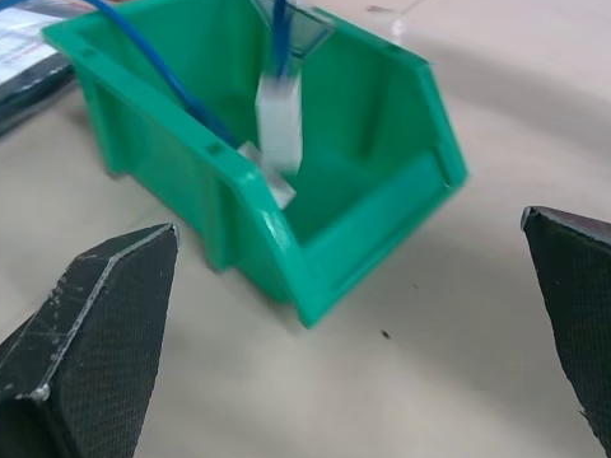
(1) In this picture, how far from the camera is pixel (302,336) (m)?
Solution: 0.209 m.
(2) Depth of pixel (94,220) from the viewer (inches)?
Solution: I'd say 9.8 in.
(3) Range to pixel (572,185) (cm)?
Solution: I'd estimate 29.0 cm.
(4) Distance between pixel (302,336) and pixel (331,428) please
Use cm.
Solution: 3.9 cm or so.
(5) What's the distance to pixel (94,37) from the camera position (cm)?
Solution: Approximately 24.6 cm.
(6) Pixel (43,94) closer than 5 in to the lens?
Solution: No.
